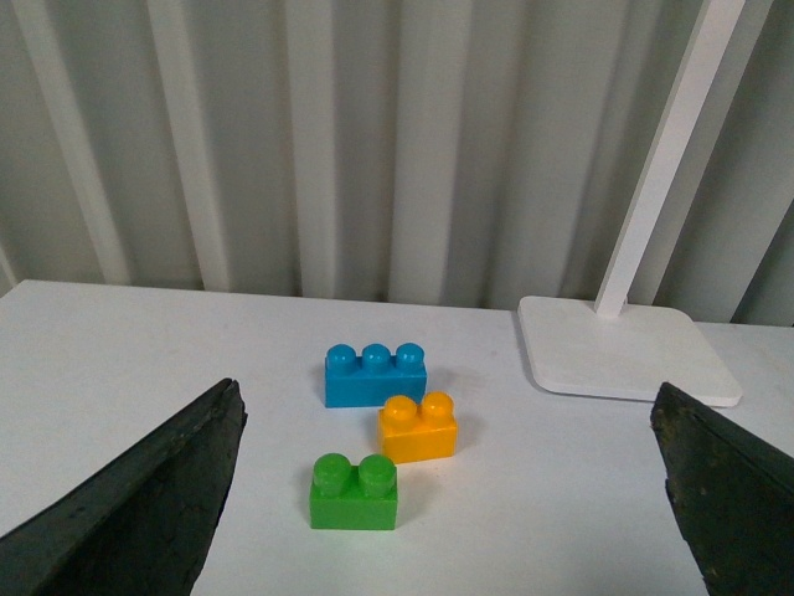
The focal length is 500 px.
[request] Camera-to-yellow block range? Answer in a sentence.
[reply] The camera is 41.4 cm from the yellow block.
[request] My hand camera: how far up or down to the yellow block from my aim? Tell me briefly.
[reply] Estimate: 23.3 cm down.
